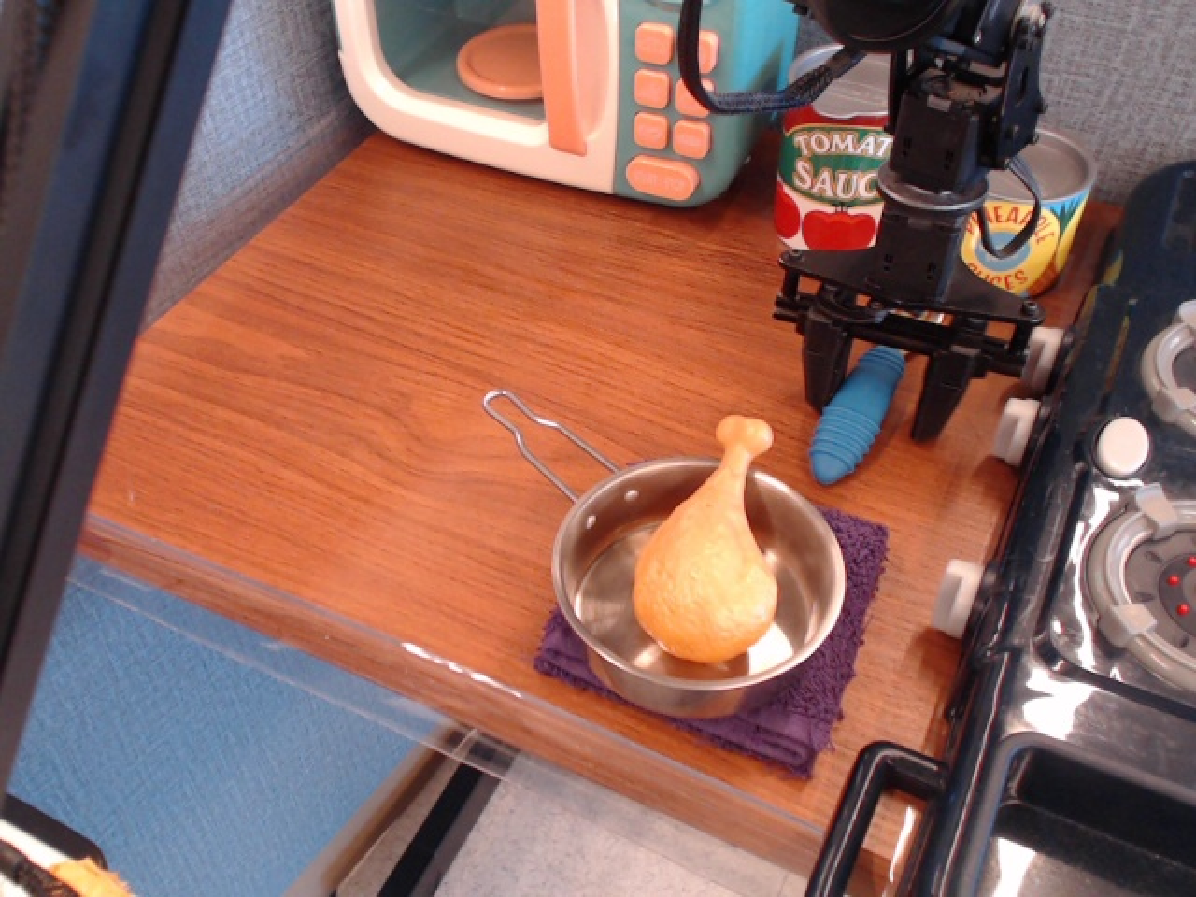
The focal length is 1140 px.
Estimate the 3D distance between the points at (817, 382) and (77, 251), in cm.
36.7
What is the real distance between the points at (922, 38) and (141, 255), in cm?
23.5
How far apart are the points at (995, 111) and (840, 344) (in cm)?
11.1
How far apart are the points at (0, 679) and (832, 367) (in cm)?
36.0
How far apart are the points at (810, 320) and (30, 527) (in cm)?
34.9
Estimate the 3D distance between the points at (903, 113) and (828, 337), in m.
0.097
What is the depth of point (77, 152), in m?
0.145
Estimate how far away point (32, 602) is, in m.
0.171
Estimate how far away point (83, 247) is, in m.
0.151
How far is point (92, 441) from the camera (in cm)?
16.7
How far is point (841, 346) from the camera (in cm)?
47.5
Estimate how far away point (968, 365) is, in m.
0.443
